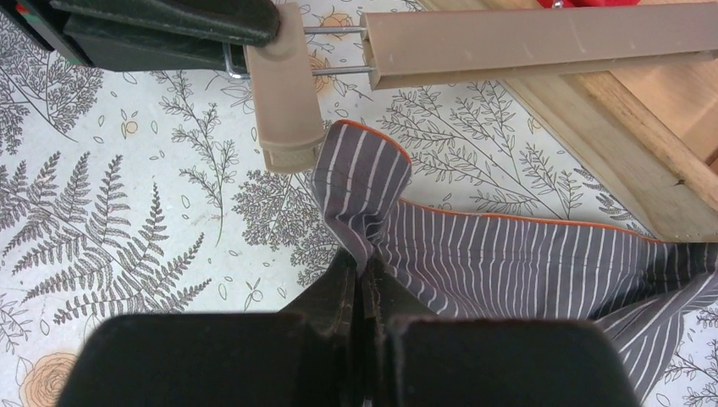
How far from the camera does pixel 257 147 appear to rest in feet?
0.76

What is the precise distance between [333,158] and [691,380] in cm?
27.1

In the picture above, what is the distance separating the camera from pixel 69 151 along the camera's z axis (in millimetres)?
227

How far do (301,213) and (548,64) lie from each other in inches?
6.00

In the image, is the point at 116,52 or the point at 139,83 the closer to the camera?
the point at 116,52

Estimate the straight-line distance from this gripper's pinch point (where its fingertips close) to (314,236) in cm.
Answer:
8.4

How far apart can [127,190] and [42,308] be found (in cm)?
8.5

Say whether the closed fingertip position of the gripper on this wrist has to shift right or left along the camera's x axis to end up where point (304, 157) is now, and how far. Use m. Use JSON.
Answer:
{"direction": "left", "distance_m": 0.019}

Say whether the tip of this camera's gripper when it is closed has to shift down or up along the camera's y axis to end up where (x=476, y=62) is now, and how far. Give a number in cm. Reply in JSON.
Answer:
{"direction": "up", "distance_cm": 7.4}

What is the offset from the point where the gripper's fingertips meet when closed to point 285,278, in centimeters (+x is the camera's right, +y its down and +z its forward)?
(-4.6, 2.6, 7.6)

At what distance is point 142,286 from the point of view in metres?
0.22

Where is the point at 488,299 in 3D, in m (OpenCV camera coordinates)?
(0.076, 0.055, 0.220)

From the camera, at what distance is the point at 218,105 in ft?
0.77

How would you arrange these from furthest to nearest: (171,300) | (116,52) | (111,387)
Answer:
(171,300) → (116,52) → (111,387)

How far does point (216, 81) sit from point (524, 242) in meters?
0.22

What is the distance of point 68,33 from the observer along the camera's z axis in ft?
0.43

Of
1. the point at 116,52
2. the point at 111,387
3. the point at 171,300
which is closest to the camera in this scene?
the point at 111,387

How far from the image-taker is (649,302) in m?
0.22

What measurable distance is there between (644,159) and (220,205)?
24.3cm

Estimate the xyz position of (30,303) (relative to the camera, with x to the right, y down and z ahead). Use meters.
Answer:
(-0.199, 0.057, 0.218)

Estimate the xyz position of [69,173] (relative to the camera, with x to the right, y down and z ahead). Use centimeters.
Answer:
(-18.2, -2.2, 22.5)

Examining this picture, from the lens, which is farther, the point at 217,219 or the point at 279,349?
the point at 217,219

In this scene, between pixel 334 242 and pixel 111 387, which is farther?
pixel 334 242

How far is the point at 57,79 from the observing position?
0.755ft

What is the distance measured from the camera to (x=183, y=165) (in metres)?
0.23

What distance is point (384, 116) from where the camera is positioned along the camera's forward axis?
237 millimetres

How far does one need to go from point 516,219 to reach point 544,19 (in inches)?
4.47
